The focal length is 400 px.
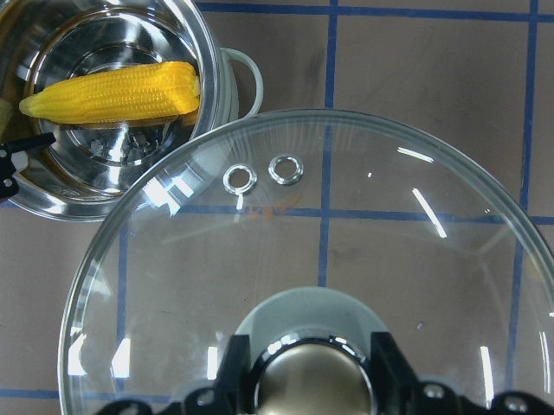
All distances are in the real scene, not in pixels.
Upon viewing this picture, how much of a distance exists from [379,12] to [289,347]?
441 mm

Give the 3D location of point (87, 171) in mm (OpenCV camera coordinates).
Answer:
(-203, -35, 417)

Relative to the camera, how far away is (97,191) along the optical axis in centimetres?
41.0

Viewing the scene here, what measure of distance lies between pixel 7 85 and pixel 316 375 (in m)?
0.412

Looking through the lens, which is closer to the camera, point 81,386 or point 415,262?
point 81,386

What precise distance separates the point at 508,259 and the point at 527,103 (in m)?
0.190

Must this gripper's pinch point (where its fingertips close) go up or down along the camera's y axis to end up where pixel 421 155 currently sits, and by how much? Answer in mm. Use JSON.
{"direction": "up", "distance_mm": 85}

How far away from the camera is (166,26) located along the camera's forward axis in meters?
0.398

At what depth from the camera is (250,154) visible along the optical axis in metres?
0.223

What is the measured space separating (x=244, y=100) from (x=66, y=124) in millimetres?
191

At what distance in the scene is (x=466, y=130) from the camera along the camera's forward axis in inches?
18.52

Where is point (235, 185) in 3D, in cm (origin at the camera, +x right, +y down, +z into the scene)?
(-2.8, -1.2, 23.9)

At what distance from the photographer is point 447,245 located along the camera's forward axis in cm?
44.2

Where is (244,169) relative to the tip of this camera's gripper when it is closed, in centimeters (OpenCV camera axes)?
(-3.3, -8.1, 7.1)

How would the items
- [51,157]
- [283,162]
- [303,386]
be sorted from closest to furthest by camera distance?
[303,386] < [283,162] < [51,157]

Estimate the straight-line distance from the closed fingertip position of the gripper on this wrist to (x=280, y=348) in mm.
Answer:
31

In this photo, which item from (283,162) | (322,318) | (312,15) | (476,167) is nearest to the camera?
(322,318)

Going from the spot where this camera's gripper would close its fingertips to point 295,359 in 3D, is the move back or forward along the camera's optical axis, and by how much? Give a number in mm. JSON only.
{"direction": "back", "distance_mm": 28}

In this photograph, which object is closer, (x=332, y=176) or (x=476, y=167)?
(x=476, y=167)

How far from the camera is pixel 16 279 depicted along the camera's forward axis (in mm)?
484

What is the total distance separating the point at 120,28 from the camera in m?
0.408

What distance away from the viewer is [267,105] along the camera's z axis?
1.542 ft

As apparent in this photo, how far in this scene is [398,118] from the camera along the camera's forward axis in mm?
471

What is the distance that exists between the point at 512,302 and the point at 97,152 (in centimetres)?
48.3

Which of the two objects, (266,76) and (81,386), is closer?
(81,386)

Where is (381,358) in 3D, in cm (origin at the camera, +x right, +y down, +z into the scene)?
(3.4, 5.3, 13.7)

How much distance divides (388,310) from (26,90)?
1.512 feet
